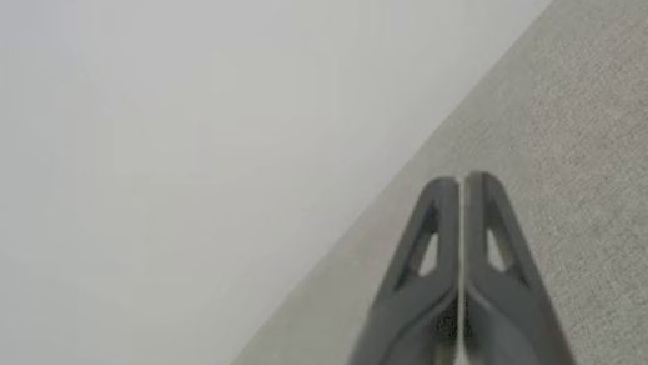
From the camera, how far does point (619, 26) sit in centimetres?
30.0

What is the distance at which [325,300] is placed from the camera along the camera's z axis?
1.596ft

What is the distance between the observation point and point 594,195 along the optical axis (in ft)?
0.832

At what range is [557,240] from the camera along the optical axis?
10.39 inches

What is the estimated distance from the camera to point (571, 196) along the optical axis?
268 mm

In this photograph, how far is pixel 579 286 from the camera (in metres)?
0.240

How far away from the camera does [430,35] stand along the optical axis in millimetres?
548

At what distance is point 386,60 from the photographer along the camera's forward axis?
564 millimetres
